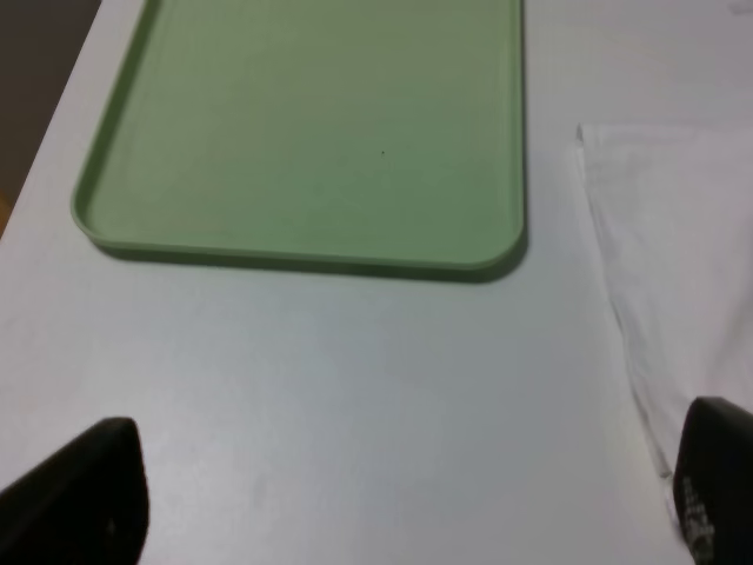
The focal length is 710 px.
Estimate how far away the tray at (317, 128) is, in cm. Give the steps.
True size ≈ 24.0 cm
Edge pixels: (93, 141), (524, 141)
Apparent size = 524 - 93 = 431 px
Distance = focal length * true size / apparent size = 710 * 24.0 / 431 = 39.5 cm
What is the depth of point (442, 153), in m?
0.397
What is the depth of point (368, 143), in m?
0.400
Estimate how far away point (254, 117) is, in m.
0.411
